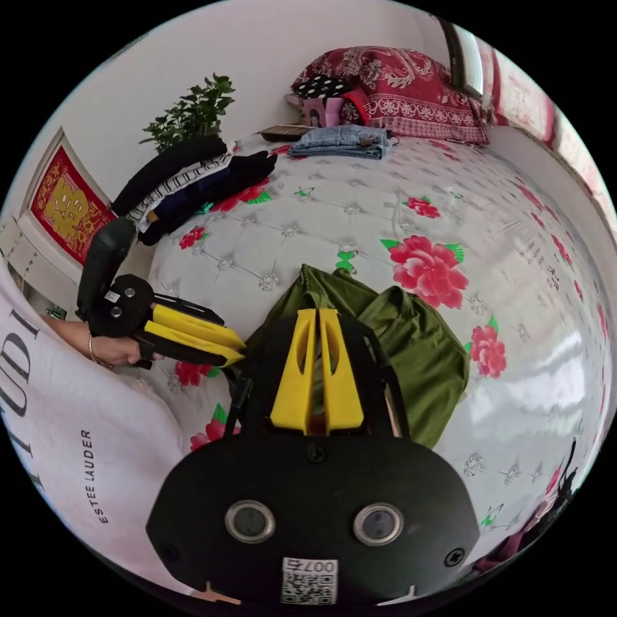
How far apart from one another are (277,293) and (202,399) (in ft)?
0.841

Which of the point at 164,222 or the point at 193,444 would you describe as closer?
the point at 193,444

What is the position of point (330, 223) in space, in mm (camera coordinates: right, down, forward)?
(58, -225, 416)

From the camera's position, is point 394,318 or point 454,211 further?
point 454,211

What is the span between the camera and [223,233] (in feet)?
1.560

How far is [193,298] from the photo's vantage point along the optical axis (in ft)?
1.289

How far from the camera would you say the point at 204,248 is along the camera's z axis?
18.36 inches

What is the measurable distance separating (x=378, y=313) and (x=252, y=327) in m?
0.227

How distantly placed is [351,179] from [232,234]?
16.88 inches

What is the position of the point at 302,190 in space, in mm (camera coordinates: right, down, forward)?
(-14, -398, 504)

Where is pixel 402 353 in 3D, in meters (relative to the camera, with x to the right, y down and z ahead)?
(0.140, 0.058, 0.241)

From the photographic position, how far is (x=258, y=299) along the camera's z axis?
14.11 inches

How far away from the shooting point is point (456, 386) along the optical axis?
208mm

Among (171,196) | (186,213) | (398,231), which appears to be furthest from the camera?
(186,213)

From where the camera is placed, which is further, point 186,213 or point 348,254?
point 186,213

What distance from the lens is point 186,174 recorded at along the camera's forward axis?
0.419m

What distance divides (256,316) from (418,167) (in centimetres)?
86.1

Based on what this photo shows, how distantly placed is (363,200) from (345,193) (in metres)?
0.064

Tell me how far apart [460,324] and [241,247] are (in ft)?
1.715

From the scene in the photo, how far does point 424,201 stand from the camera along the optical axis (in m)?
0.418

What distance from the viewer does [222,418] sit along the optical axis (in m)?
0.270

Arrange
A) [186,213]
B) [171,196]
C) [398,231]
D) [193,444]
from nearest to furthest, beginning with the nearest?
[193,444]
[398,231]
[171,196]
[186,213]

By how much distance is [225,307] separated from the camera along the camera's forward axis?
0.365 meters
